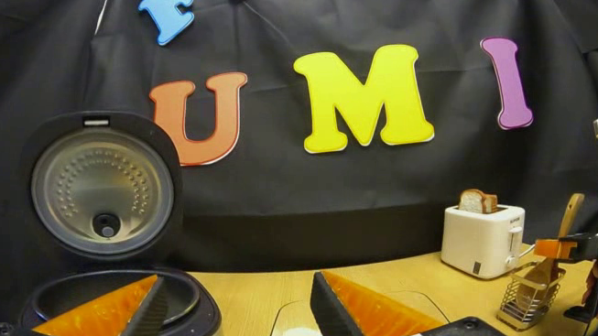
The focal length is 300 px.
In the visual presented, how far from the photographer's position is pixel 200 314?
0.246 metres

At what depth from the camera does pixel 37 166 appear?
0.805ft

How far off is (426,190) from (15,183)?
3.842ft

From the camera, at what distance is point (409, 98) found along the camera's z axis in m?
0.686

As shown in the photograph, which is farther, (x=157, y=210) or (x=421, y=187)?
(x=421, y=187)

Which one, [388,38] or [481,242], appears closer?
[481,242]

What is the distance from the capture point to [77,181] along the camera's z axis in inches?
11.60

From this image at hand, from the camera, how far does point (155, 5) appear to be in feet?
2.697

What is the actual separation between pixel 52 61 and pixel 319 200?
1017 millimetres

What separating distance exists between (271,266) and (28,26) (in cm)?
120.7

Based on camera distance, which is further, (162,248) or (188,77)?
(188,77)

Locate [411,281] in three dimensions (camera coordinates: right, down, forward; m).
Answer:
(0.266, 0.288, 0.580)

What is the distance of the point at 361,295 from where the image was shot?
120mm

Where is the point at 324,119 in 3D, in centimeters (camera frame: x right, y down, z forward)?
(6.8, -13.9, 73.0)

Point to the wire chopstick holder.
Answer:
(524, 296)

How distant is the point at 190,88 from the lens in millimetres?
800

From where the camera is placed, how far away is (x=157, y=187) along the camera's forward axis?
363mm

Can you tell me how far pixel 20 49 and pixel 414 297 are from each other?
1.341 m
